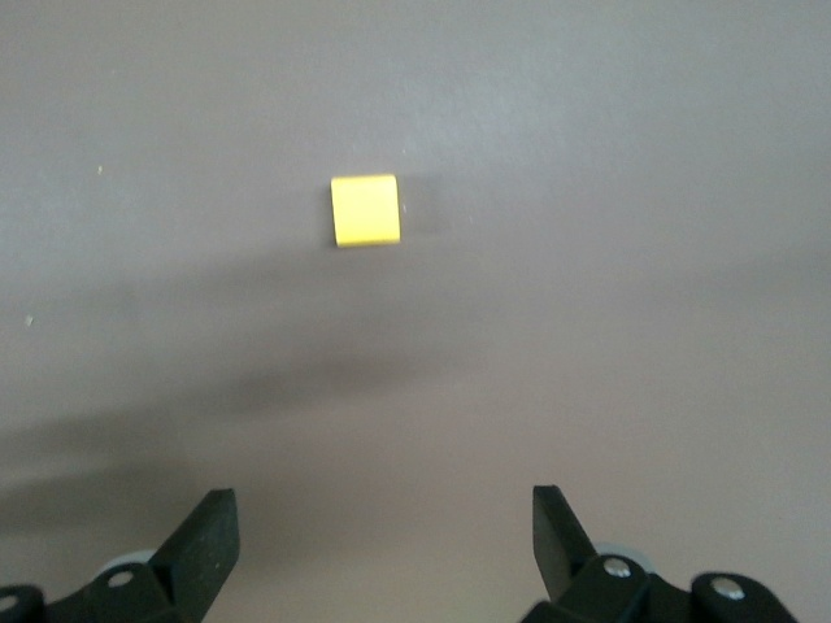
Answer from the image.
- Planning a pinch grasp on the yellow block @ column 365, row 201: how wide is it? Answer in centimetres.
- About 4.9 cm
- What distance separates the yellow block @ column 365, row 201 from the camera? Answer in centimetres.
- About 38.6 cm
